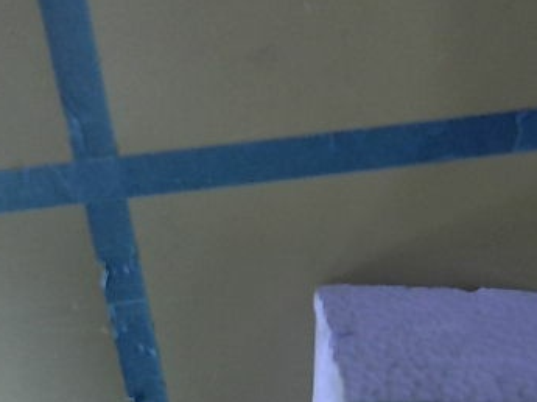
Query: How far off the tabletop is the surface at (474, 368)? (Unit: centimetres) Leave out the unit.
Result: 4.5
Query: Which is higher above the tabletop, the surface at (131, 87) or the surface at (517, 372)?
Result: surface at (517, 372)
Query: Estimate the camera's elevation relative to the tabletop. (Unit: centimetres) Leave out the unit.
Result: 16.8
